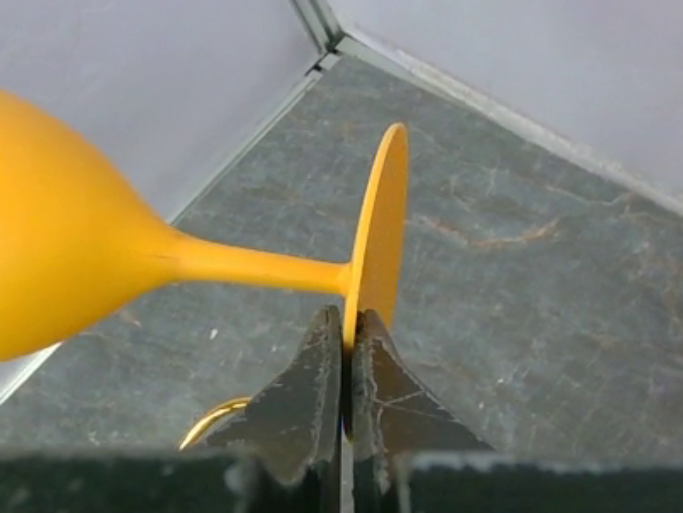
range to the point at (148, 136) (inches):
29.5
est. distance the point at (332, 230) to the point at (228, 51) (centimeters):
26.9
